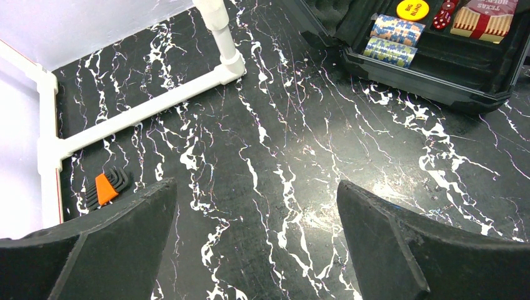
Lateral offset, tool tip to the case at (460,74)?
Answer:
right by 28.8 centimetres
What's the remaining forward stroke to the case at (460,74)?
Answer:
24.6 centimetres
